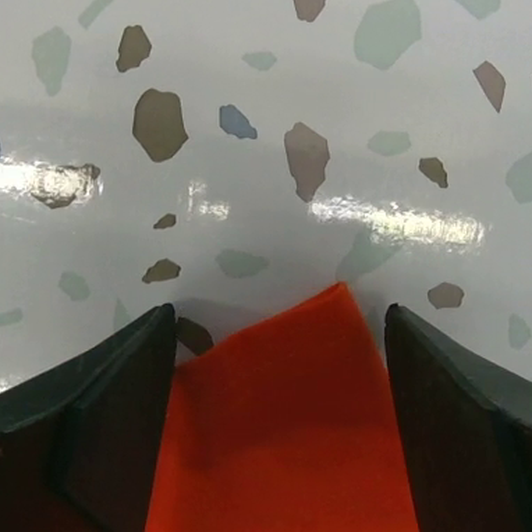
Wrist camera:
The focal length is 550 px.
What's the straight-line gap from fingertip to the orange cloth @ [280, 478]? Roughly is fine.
about 5 centimeters
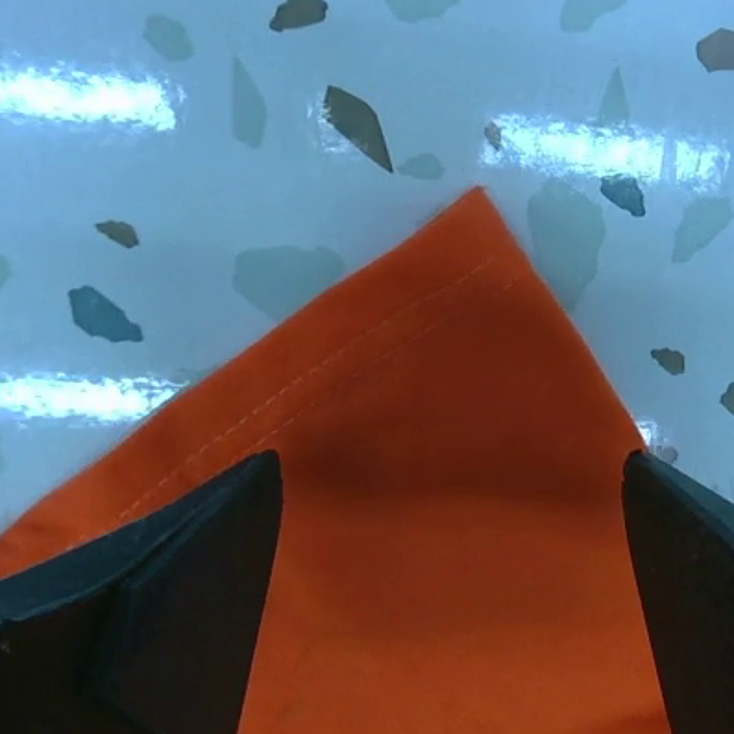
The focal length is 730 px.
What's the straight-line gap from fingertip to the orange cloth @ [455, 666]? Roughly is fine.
about 6 centimeters
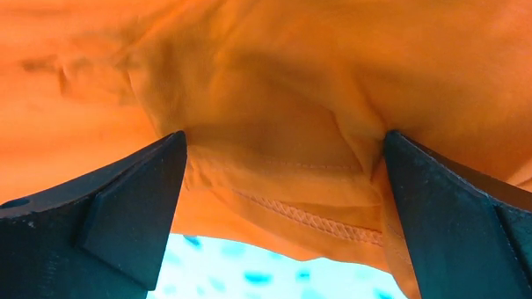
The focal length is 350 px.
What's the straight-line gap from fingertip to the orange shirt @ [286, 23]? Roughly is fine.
about 5 centimeters
